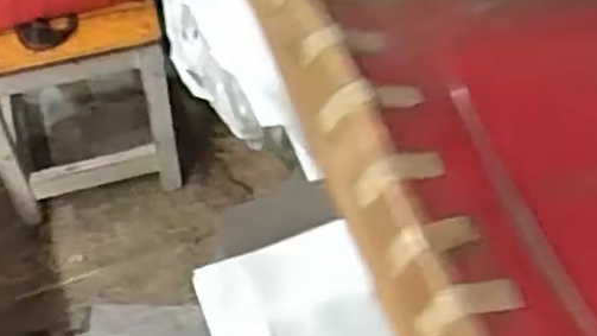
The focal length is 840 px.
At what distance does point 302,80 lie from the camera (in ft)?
1.231

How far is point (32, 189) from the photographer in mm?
1519

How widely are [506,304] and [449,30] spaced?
5.96 inches

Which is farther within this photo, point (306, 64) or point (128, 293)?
point (128, 293)

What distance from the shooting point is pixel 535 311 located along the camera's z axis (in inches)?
12.43

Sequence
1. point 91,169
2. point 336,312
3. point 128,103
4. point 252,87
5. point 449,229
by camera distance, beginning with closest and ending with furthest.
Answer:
point 449,229 < point 336,312 < point 252,87 < point 91,169 < point 128,103

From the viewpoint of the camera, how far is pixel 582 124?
1.299 feet

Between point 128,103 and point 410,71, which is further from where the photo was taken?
point 128,103

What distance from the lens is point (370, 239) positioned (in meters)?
0.340

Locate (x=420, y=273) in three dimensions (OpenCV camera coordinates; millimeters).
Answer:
(45, 39, 315)

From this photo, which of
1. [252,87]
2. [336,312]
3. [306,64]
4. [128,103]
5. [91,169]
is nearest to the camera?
[306,64]

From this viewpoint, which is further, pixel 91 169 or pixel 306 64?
pixel 91 169

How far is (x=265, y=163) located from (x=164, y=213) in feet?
0.717

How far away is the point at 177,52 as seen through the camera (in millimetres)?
920

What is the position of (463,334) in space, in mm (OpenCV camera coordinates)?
(57, 58, 299)

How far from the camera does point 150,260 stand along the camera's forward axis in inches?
61.95

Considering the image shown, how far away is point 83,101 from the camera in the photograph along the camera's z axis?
1.756 meters

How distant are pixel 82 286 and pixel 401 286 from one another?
1.301 meters

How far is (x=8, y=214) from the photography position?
1.601 metres

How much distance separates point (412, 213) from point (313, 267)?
27.0 cm

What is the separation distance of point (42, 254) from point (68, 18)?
51.3 cm

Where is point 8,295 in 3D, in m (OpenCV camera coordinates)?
(-0.524, 0.229, 1.534)

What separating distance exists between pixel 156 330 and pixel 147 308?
43 millimetres
